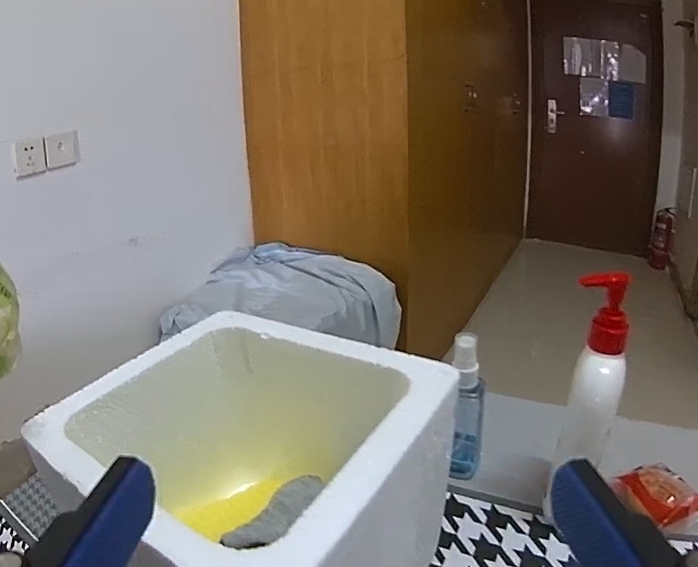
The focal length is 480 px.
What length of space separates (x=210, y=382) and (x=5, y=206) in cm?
92.8

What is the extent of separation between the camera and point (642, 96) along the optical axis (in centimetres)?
289.2

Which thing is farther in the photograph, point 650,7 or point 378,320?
point 650,7

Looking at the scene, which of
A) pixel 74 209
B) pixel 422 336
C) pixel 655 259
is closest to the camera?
pixel 74 209

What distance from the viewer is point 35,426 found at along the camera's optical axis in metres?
0.206

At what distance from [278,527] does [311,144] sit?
138.3 cm

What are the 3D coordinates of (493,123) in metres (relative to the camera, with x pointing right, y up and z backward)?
(0.731, 0.826, -2.292)

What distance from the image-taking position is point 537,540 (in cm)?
30.9

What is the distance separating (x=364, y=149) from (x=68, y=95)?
852mm

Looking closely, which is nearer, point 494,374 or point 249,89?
point 249,89

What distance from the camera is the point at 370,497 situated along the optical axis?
16.9 cm

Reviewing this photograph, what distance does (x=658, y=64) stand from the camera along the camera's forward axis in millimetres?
2739

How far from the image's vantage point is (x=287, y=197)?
1.601 metres

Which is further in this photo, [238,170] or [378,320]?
[238,170]

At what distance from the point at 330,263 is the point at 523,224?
2.577 m

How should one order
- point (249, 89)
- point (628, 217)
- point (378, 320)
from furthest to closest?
point (628, 217) > point (249, 89) > point (378, 320)

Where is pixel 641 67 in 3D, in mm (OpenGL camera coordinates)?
(2131, 1646, -2815)

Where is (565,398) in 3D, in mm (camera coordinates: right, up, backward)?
(846, -436, -1703)

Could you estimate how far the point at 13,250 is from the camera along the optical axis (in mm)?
920

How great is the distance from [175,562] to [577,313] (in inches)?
101.99

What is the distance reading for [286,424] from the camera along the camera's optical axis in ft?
1.045

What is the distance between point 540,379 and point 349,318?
97.9 cm

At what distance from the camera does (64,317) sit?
1.069 m
